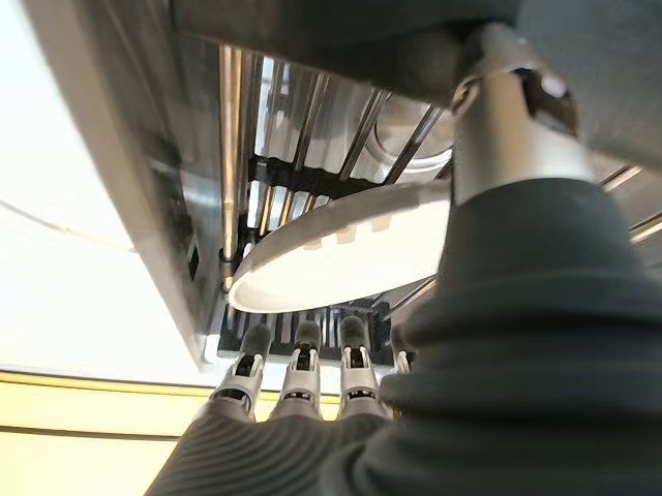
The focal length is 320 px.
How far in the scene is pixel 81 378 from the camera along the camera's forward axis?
1.366 ft

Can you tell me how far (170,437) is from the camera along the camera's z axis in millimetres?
418

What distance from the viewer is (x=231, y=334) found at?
1.070ft

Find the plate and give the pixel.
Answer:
(340, 248)
